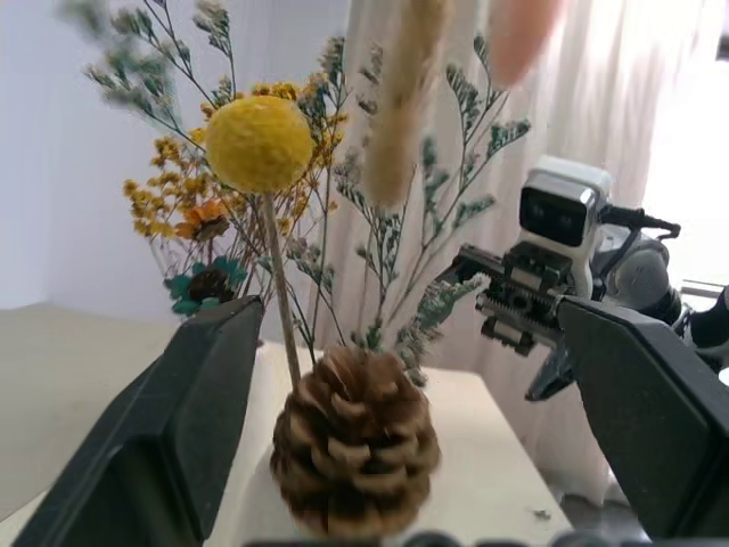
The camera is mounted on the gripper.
Q1. Depth of the spot at (206, 514) from the viewer? Answer in cm.
A1. roughly 7.1 centimeters

Q2. What is the distance between the camera and the spot at (245, 180)? Answer in cm.
A2. roughly 22.3 centimeters

Q3. Checking: how far is the spot at (353, 478) from my camera right now? Answer in cm.
A3. roughly 22.0 centimeters

Q4. How far from the camera would you say the spot at (445, 291) is? Answer in cm.
A4. roughly 30.8 centimeters

